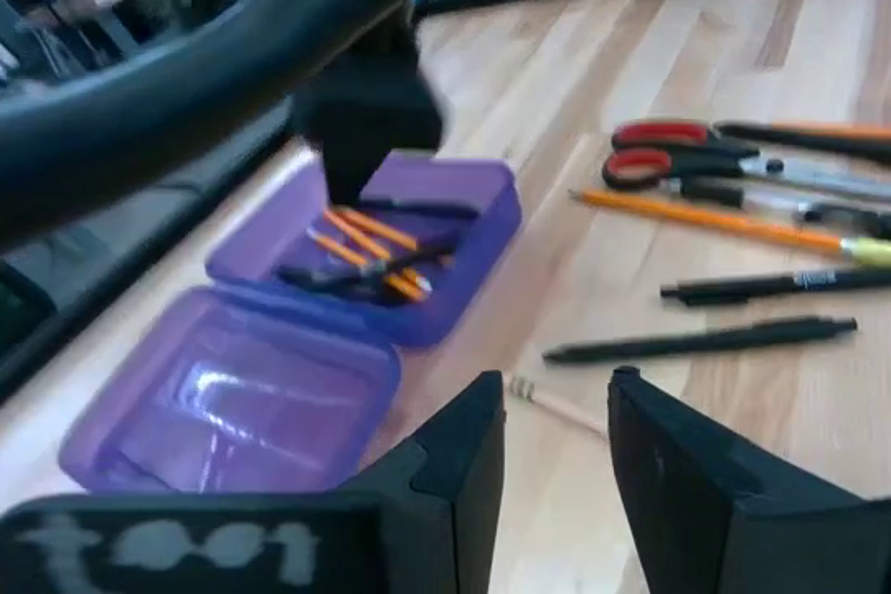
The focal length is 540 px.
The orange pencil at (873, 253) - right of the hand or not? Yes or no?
Yes

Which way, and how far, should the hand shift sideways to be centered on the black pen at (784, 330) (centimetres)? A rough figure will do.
12 cm to the right

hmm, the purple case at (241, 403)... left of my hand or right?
Left

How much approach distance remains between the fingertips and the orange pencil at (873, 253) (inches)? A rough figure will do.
About 6 in

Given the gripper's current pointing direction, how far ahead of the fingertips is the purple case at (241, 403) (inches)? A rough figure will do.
About 7 in

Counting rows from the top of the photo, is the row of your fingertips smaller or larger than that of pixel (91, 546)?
Smaller

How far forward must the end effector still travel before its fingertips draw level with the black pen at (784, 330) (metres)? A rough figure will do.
About 0.13 m

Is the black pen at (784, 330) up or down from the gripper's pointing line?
Down

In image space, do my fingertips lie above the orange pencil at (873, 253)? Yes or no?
No

